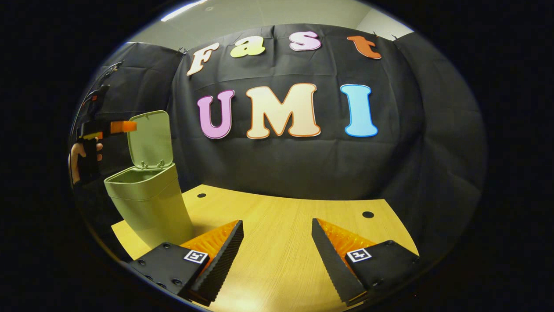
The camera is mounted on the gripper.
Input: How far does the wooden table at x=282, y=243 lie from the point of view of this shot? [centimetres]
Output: 34.2 centimetres or so.
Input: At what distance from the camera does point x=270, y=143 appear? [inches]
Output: About 26.4 inches.
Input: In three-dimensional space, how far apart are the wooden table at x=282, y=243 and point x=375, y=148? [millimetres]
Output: ~565 millimetres
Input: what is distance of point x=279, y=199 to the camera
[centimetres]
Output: Somewhere near 63.6 centimetres.
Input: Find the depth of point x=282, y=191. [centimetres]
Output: I'd say 69.1 centimetres.
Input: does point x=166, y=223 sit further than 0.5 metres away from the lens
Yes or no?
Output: No
